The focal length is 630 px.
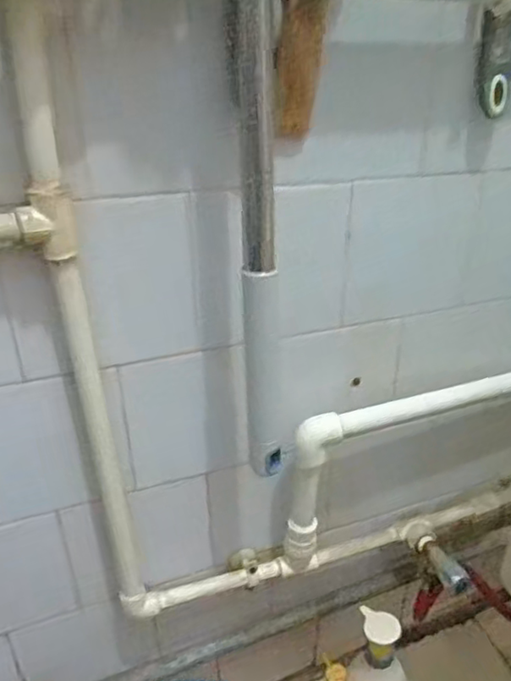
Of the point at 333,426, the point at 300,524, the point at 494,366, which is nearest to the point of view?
the point at 333,426

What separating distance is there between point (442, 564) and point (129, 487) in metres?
0.40

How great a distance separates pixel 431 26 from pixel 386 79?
0.06 m

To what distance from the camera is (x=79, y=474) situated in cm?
63.1

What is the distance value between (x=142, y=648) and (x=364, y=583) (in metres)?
0.30

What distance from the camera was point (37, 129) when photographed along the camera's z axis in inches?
18.40

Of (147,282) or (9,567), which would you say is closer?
(147,282)

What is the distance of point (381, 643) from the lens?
2.331 feet

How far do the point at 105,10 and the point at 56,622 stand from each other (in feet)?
1.99

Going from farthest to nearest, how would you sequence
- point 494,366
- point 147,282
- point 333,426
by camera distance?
point 494,366 → point 333,426 → point 147,282

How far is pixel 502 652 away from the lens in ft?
3.08

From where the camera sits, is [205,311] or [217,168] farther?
[205,311]

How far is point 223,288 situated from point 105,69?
0.637ft

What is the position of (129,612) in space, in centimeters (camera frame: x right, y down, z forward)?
(-13.7, 30.4, 70.3)

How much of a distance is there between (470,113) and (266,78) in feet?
0.78

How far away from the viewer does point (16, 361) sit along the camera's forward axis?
22.07 inches

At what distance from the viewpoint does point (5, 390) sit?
1.873 feet

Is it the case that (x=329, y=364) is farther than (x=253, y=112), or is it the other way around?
(x=329, y=364)

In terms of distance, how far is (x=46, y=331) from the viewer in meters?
0.56

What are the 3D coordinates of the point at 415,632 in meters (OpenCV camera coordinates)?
(0.217, 0.397, 0.806)

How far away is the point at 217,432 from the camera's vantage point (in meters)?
0.66

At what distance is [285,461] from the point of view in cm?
68.8

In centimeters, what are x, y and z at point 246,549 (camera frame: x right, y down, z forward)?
(-0.9, 25.8, 76.3)
